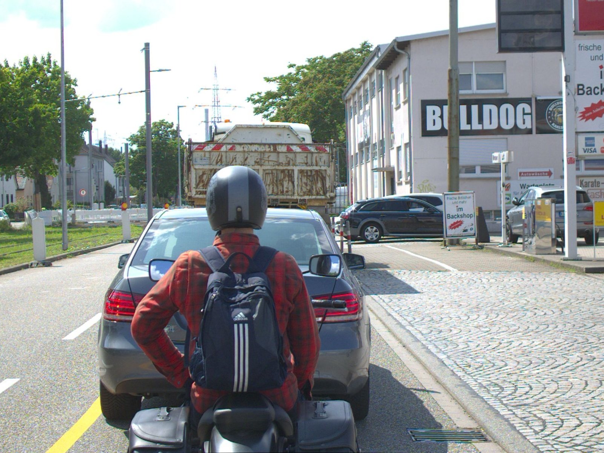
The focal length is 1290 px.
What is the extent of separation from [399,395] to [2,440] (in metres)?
3.44

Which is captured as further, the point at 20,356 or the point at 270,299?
the point at 20,356

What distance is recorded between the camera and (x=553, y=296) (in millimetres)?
18384

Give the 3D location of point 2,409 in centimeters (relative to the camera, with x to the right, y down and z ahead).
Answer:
(-220, 133, 948)

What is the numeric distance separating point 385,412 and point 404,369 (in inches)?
91.5

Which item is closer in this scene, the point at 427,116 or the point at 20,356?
the point at 20,356

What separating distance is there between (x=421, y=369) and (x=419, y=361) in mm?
444

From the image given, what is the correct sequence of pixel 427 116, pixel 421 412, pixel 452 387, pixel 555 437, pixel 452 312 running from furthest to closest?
1. pixel 427 116
2. pixel 452 312
3. pixel 452 387
4. pixel 421 412
5. pixel 555 437

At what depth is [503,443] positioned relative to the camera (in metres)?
8.29

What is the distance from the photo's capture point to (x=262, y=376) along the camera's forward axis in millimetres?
4570

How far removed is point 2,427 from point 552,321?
806 cm

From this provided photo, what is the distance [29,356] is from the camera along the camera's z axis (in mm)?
12707

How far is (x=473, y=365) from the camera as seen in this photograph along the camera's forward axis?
11769mm

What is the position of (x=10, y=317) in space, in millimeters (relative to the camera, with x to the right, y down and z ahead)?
(-3842, 1187, 16971)

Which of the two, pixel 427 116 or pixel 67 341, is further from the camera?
pixel 427 116

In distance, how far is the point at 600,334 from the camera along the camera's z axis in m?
13.6

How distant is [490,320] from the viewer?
51.0ft

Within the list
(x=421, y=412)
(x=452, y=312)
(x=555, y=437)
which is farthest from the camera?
(x=452, y=312)

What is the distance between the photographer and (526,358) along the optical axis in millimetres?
12083

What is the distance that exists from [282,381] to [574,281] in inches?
690

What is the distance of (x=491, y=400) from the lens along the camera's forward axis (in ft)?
32.0

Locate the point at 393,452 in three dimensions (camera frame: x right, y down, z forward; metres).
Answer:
(0.56, 1.38, 8.01)

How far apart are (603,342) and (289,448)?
879 cm
